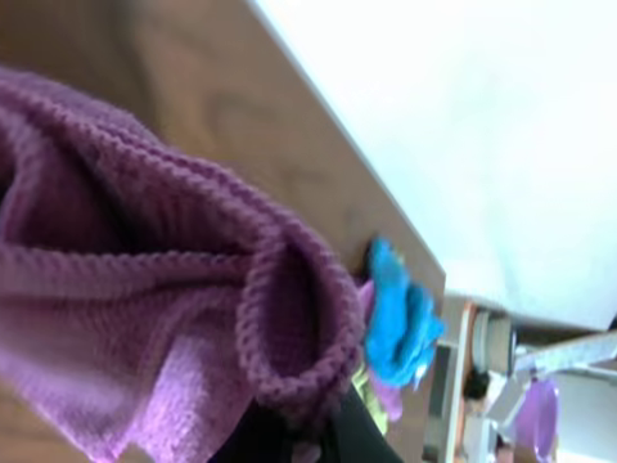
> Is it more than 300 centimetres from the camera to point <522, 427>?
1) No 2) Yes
1
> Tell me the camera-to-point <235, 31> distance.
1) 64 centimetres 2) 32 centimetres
2
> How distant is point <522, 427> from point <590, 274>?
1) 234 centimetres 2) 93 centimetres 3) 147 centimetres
2
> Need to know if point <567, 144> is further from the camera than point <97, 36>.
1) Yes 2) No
1
